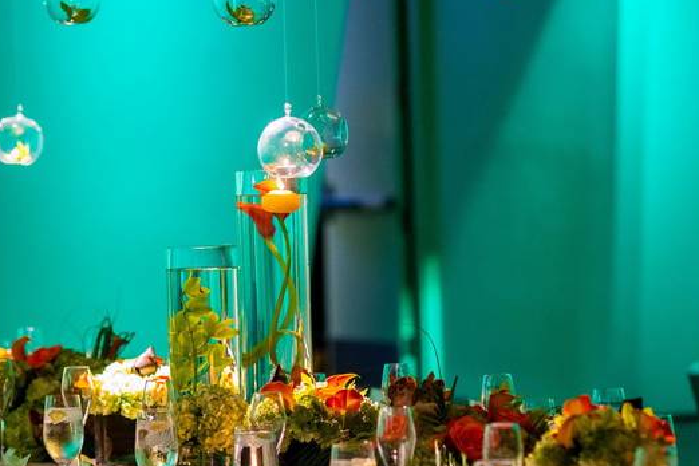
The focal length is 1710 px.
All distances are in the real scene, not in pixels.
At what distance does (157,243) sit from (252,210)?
4.81 m

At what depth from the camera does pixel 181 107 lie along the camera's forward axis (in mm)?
9098

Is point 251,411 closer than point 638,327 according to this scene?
Yes

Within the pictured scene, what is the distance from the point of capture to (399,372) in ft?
12.9

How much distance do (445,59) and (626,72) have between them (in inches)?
73.9

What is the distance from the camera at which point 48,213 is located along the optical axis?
935 cm

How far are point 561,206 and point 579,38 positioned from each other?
1.16m

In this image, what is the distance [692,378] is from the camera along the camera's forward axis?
23.0 feet

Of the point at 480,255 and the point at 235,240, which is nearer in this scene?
the point at 235,240

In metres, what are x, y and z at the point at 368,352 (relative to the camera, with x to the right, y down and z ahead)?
(0.19, 1.19, 16.98)

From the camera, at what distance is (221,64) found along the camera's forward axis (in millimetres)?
9014

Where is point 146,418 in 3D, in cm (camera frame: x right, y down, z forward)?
(-43, 39, 360)

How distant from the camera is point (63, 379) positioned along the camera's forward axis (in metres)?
4.15

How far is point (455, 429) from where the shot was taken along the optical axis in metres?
3.24

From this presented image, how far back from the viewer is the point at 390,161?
55.8 feet

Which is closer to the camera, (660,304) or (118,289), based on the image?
(118,289)

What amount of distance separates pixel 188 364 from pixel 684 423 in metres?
8.91

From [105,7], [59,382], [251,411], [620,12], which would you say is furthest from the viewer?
[620,12]

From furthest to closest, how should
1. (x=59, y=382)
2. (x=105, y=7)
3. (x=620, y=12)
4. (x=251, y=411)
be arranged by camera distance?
1. (x=620, y=12)
2. (x=105, y=7)
3. (x=59, y=382)
4. (x=251, y=411)

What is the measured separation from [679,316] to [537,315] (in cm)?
159

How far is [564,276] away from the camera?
1188cm

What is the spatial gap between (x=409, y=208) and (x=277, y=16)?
5049mm

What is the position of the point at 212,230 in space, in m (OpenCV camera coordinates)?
(-0.73, -0.01, 9.11)
